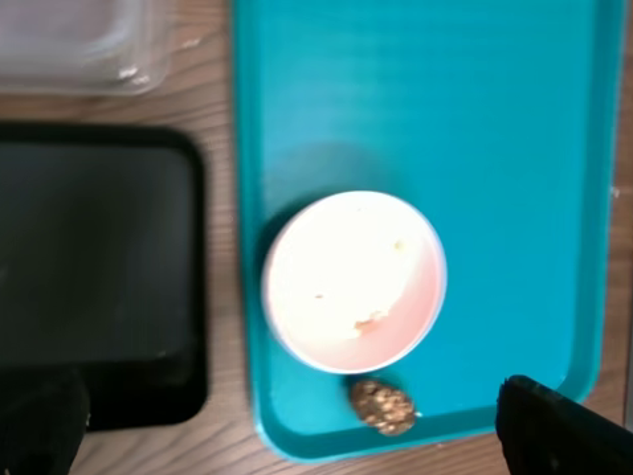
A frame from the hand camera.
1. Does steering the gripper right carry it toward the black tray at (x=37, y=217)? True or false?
False.
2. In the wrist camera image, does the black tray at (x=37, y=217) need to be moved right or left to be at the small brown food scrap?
right
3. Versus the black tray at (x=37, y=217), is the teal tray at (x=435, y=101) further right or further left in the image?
right
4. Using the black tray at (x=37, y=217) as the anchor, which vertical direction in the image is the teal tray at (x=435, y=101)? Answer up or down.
up
